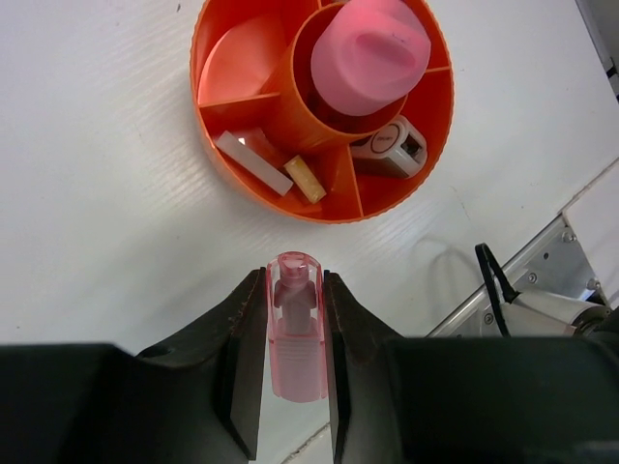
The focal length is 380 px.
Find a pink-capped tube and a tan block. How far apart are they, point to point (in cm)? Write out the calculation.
Pink-capped tube: pixel (370, 52), depth ~ 14.2 cm
Tan block: pixel (305, 181), depth ~ 24.5 cm
Offset in the image plane ~ 4.4 cm
Depth offset = 24.5 - 14.2 = 10.3 cm
Total distance = sqrt(offset in the image plane**2 + depth offset**2) = sqrt(4.4**2 + 10.3**2) = 11.2 cm
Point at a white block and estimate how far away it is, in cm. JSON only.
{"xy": [253, 163], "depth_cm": 23.9}
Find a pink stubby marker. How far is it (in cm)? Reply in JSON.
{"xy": [296, 333], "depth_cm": 15.4}
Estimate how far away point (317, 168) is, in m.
0.25
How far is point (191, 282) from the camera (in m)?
0.28
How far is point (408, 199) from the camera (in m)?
0.32
